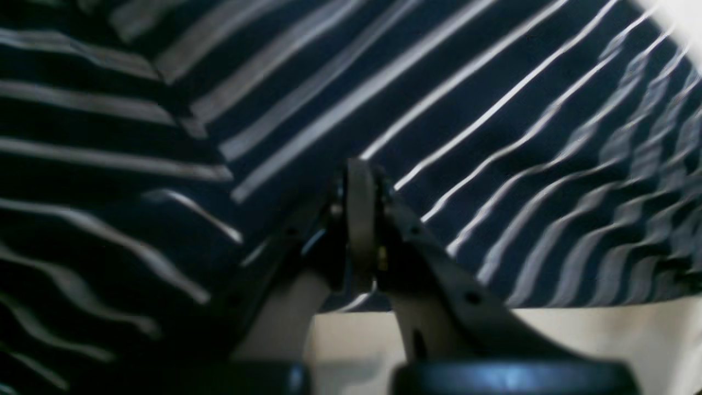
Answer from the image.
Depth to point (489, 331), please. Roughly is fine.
around 54 mm
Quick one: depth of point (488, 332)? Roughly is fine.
around 54 mm
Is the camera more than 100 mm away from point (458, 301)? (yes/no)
no
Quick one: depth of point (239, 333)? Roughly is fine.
around 54 mm
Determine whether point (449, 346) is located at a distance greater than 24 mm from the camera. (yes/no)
yes
